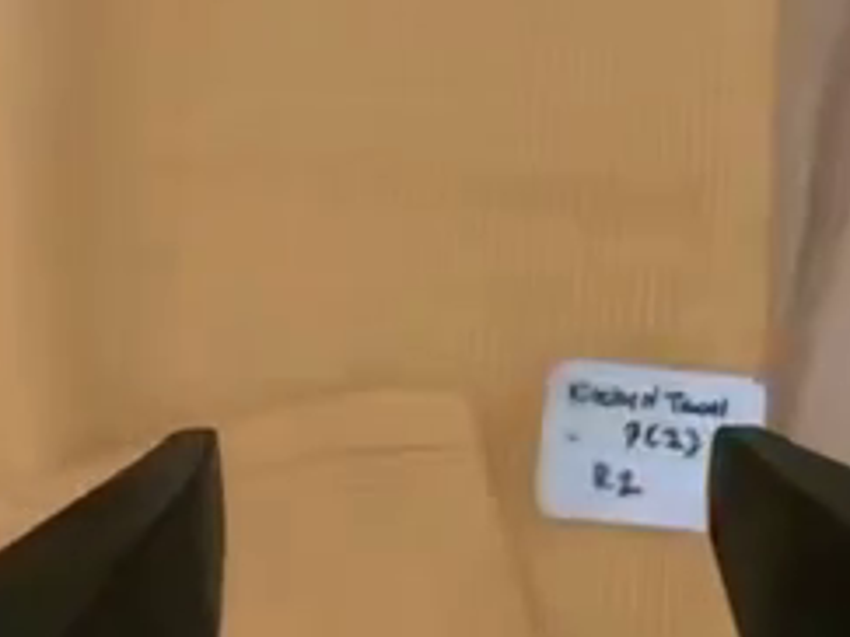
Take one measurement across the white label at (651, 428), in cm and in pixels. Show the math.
Real size: about 3.6 cm
Endpoints: (642, 528), (658, 367)
Size in pixels = sqrt((658 - 642)^2 + (528 - 367)^2) = 162 px
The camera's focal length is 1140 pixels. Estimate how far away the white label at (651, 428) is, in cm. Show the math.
Distance = focal length * real size / size in pixels = 1140 * 3.6 / 162 = 25.3 cm
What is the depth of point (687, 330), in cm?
26.1
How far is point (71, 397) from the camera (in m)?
0.265
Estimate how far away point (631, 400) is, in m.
0.258
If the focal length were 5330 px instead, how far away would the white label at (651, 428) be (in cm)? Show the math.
Distance = focal length * real size / size in pixels = 5330 * 3.6 / 162 = 118.4 cm
